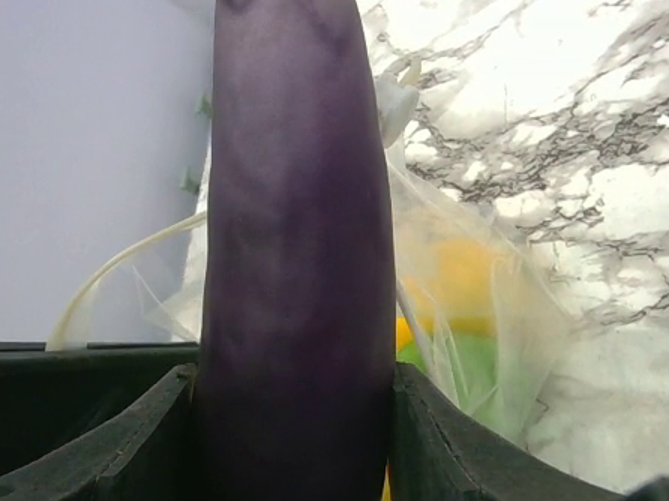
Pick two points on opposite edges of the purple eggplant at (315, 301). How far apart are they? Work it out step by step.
Actual size ≈ 3.8 cm
Endpoints: (206, 296), (393, 306)
Size in the image = √((393 - 206)² + (306 - 296)²) = 187 px
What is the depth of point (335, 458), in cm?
11.4
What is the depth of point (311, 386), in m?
0.110
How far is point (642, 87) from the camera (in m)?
0.312
